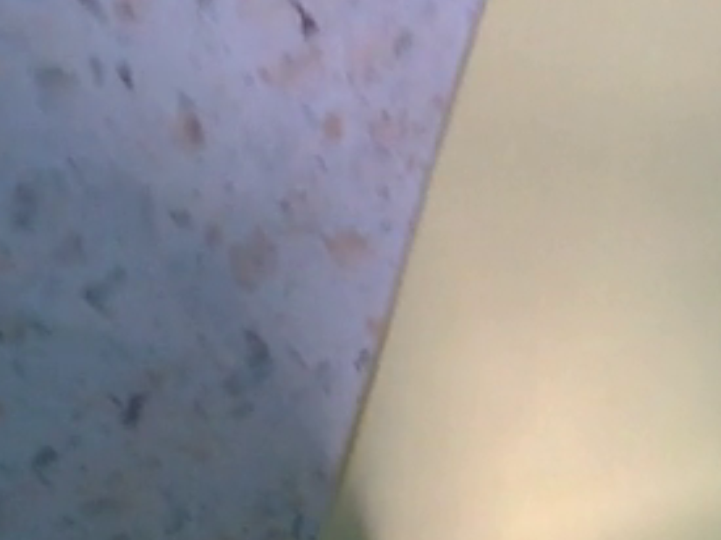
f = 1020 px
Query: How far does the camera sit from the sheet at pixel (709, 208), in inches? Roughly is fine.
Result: It's 4in away.
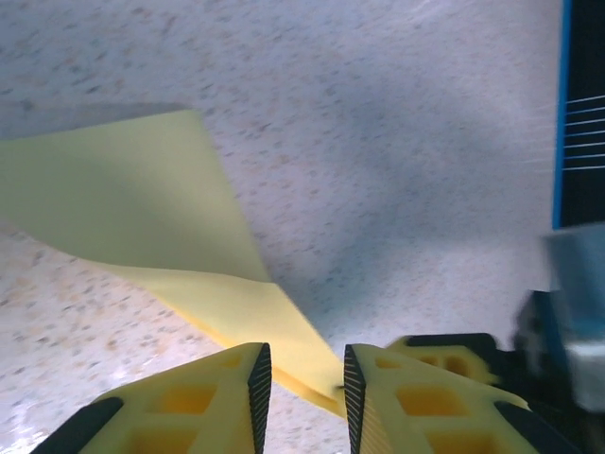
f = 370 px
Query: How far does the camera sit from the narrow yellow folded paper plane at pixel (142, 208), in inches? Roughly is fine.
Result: It's 6in away.
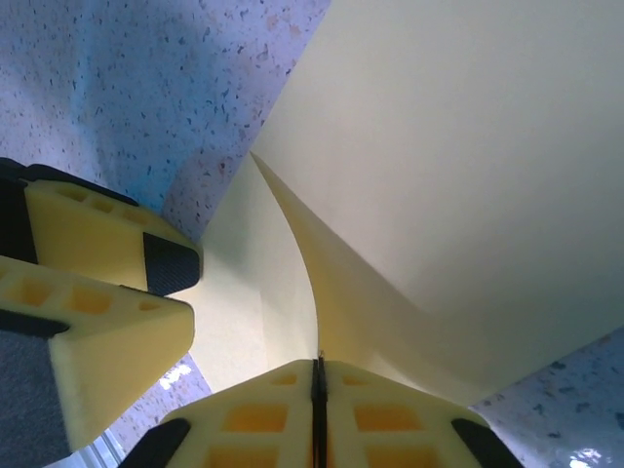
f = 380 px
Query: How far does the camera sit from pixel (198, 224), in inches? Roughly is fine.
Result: It's 6in away.
